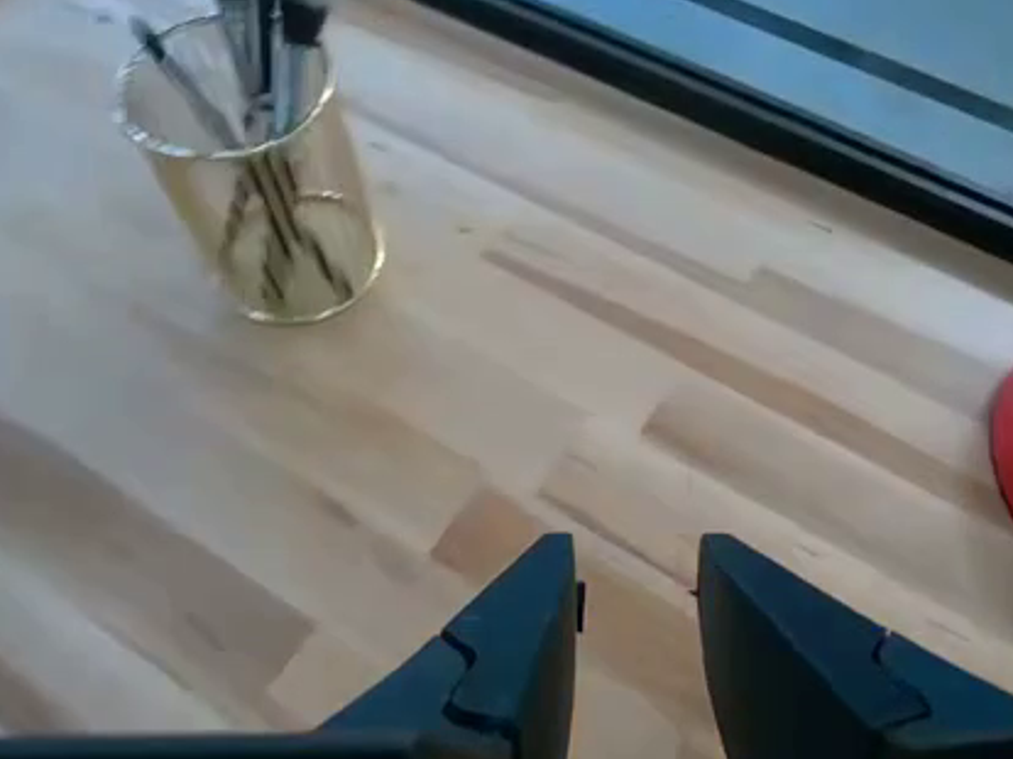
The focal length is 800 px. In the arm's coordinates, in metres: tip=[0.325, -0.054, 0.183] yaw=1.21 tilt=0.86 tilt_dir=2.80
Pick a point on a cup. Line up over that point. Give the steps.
Cup: pixel (267, 192)
Where the gripper would land: (618, 747)
Error right in the picture ~ -0.130 m
Error up in the picture ~ 0.187 m
Picture right, in the arm's axes = (cos(yaw), sin(yaw)) = (cos(1.21), sin(1.21)) = (0.353, 0.936)
Picture up, in the arm's axes = (-sin(yaw), cos(yaw)) = (-0.936, 0.353)
Move = error right * picture right + error up * picture up = -0.130 * (0.353, 0.936) + 0.187 * (-0.936, 0.353) = (-0.221, -0.056) m
New position = tip + move = (0.325, -0.054) + (-0.221, -0.056) = (0.104, -0.110) m
Length of the move = sqrt((-0.221)**2 + (-0.056)**2) = 0.228 m
Lined up already (within 0.02 m)? 0.228 >= 0.02, so no
